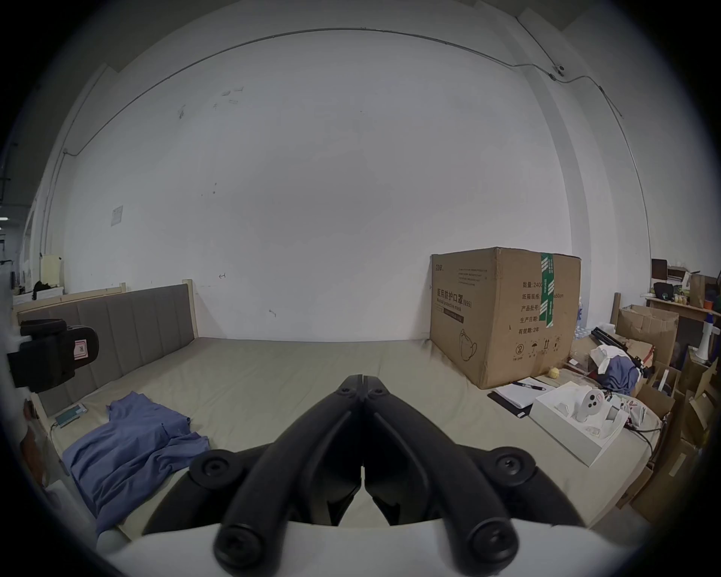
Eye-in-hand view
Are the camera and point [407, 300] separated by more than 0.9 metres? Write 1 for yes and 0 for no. 1
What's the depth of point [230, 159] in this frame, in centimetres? 104.5
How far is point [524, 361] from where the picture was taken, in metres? 0.614
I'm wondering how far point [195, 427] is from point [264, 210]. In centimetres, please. 110.0
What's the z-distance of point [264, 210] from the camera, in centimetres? 110.0
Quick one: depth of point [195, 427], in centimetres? 37.9
